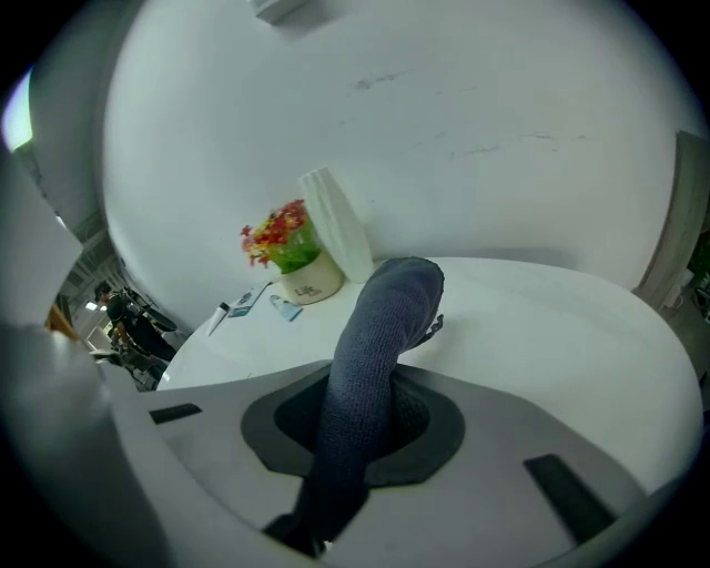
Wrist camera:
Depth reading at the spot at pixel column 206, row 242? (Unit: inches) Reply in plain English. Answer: The distance between the lens and the spot at pixel column 206, row 242 is 18.5 inches.
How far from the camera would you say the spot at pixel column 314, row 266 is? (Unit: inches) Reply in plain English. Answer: In this image, the depth of the spot at pixel column 314, row 266 is roughly 12.0 inches.
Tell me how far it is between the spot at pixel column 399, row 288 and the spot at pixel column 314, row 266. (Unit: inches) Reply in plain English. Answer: Taking depth into account, the spot at pixel column 399, row 288 and the spot at pixel column 314, row 266 are 9.1 inches apart.
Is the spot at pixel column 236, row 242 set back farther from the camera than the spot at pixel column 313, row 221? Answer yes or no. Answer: Yes
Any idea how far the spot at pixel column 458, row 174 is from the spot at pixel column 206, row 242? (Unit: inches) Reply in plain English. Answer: distance from the spot at pixel column 458, row 174 to the spot at pixel column 206, row 242 is roughly 29.4 inches
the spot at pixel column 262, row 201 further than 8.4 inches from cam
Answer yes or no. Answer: Yes
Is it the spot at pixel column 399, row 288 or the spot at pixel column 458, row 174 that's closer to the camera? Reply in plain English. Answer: When the spot at pixel column 399, row 288 and the spot at pixel column 458, row 174 are compared by distance to the camera, the closer is the spot at pixel column 399, row 288.
